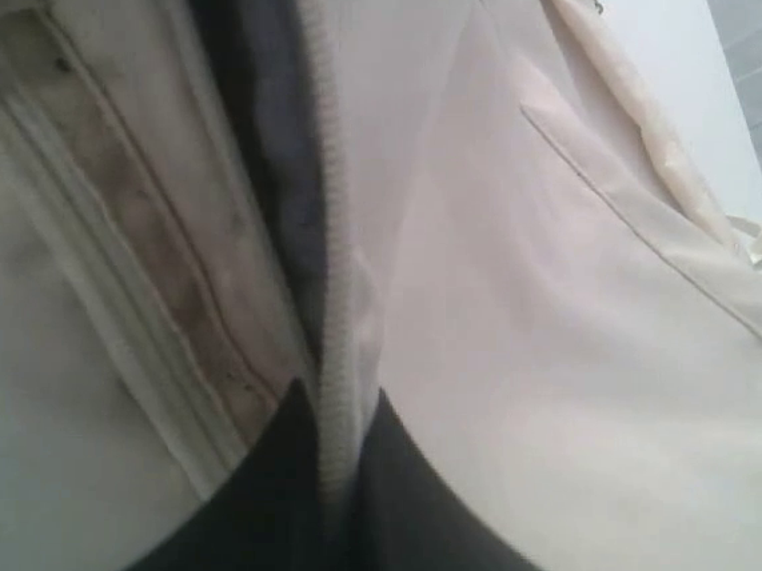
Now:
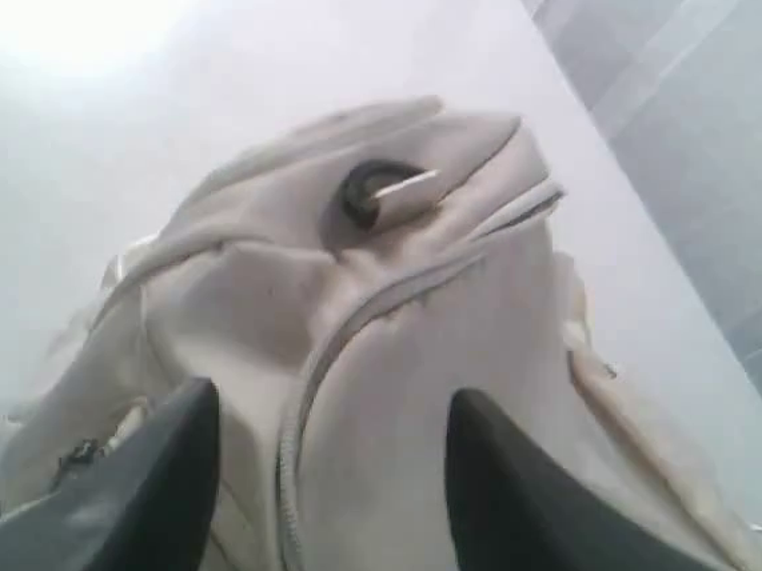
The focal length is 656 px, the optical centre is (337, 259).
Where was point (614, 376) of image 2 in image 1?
[601, 11]
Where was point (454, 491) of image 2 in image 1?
on the gripper
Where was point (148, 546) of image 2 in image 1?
on the gripper
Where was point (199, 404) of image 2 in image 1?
on the gripper
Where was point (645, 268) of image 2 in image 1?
out of view
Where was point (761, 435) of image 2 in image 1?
[728, 146]
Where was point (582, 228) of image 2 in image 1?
out of view
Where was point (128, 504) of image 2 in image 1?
on the gripper
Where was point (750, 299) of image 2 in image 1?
[753, 14]
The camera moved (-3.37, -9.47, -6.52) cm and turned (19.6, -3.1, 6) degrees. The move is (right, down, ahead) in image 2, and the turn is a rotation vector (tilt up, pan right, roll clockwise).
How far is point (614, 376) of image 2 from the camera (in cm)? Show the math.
Same point in image 1: (601, 11)
Lens distortion: small
Without the rotation = (601, 11) rotated by (-19.6, 3.1, -6) degrees = (608, 217)
Disparity in y = 217 - 376 = -159 px
Pixels from centre = 217 - 259 = -42 px
Depth = (focal length * move down - pixels from centre * move ahead) / disparity = (656 * (-9.47) - (-42) * (-6.52)) / (-159) = (-6212.32 - 273.84) / (-159) = -6486.16 / (-159) = 40.8 cm
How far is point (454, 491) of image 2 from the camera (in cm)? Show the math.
Same point in image 1: it moves with the camera, so can't triangulate
Estimated depth ≈ 11.1 cm
